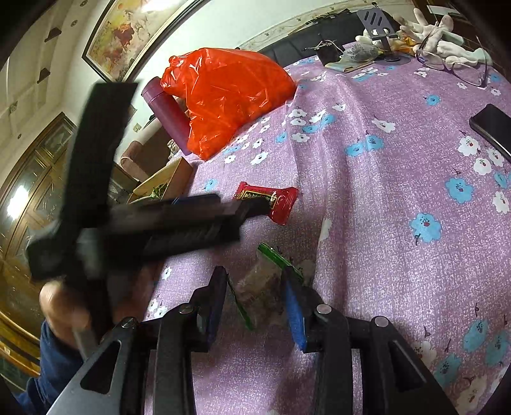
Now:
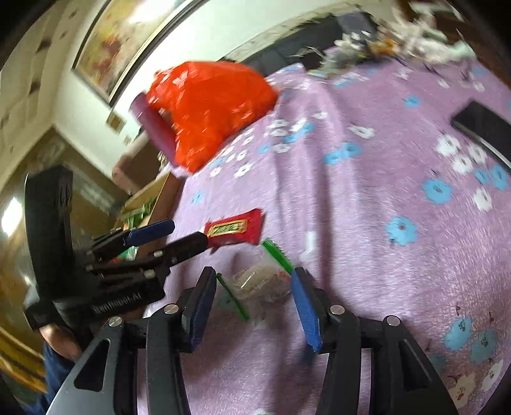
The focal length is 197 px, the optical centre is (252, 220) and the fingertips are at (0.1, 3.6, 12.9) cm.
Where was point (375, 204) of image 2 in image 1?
[400, 199]
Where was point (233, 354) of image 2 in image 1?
[246, 350]
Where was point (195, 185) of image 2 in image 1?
[208, 172]
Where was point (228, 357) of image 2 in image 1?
[240, 353]
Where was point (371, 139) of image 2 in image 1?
[393, 133]
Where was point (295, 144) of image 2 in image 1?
[315, 134]
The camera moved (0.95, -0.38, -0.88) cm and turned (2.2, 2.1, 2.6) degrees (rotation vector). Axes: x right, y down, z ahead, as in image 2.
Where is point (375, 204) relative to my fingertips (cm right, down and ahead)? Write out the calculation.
In image 1: (400, 199)
Lens distortion: too large to triangulate
Depth ≈ 12.1 cm
Right of the camera ≈ 8.9 cm
Down from the camera ≈ -1.1 cm
From the fingertips = (right, down, depth) − fingertips = (8.9, -1.1, 12.1) − (0.1, 3.6, 12.9) = (8.8, -4.7, -0.8) cm
Between the fingers? no
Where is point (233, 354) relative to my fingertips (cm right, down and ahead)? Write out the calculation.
In image 1: (246, 350)
Lens distortion: too large to triangulate
Depth ≈ 11.9 cm
Right of the camera ≈ -1.4 cm
Down from the camera ≈ 9.8 cm
From the fingertips = (right, down, depth) − fingertips = (-1.4, 9.8, 11.9) − (0.1, 3.6, 12.9) = (-1.5, 6.2, -1.0) cm
Between the fingers? no
